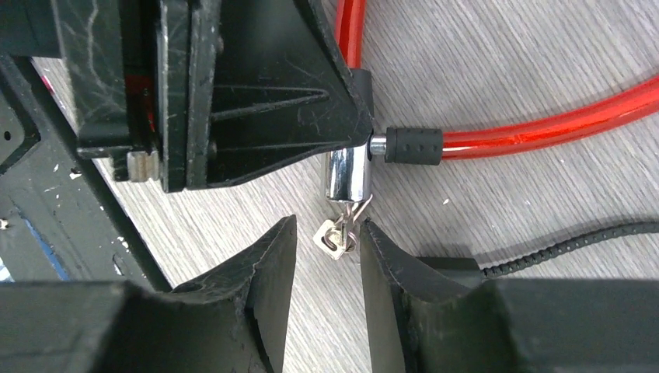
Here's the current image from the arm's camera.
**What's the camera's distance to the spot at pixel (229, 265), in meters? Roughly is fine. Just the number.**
0.09

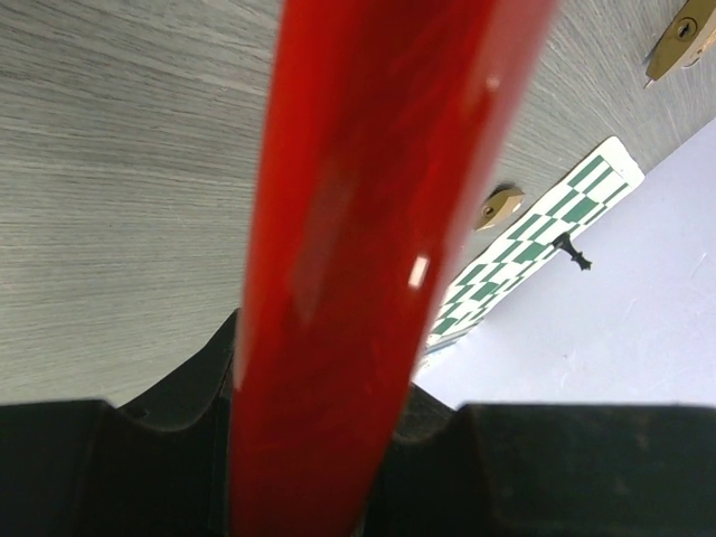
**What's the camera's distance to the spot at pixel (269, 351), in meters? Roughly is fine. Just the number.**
0.07

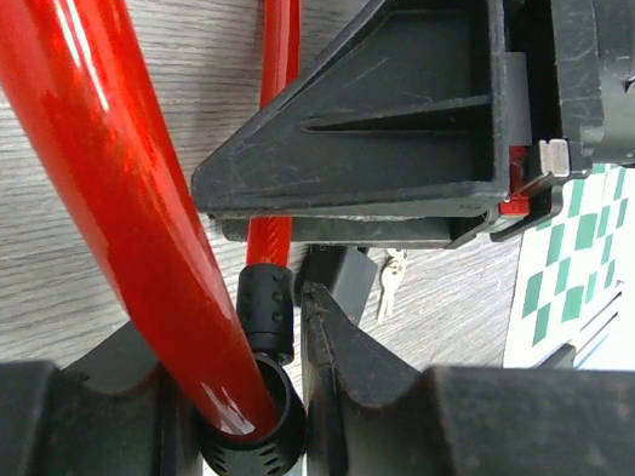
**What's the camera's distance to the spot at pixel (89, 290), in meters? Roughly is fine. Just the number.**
0.15

